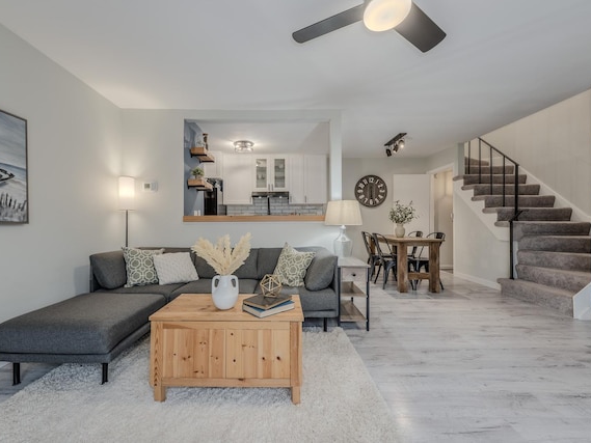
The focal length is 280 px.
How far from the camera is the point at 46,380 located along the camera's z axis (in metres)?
1.84

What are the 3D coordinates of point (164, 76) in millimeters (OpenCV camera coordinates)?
(-1332, -1474, 2794)

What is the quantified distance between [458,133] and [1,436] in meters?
6.11

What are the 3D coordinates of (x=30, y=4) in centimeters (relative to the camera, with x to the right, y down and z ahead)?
(-180, -147, 184)

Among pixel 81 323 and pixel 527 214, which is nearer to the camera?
pixel 81 323

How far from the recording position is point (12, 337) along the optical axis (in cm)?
170

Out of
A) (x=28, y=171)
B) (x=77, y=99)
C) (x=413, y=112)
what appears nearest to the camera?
(x=28, y=171)

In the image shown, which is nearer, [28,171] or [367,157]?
[28,171]

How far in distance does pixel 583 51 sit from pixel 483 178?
3.18 metres

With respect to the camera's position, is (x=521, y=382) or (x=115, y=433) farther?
(x=521, y=382)

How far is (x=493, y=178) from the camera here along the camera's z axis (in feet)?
17.8

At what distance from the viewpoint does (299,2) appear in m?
1.86

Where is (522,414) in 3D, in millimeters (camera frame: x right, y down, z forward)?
(1302, 1109, 1643)

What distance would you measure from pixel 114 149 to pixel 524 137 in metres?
7.08

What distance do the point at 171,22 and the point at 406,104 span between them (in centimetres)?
280

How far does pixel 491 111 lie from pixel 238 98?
340cm

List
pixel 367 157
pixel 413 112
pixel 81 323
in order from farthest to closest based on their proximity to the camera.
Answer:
pixel 367 157 > pixel 413 112 > pixel 81 323

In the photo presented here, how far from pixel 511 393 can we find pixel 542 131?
5251 mm

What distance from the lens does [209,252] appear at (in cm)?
179

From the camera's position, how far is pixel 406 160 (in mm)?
6619

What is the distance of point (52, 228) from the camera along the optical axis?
248 cm

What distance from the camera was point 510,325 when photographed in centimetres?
303

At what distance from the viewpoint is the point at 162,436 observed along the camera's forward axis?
4.58 feet
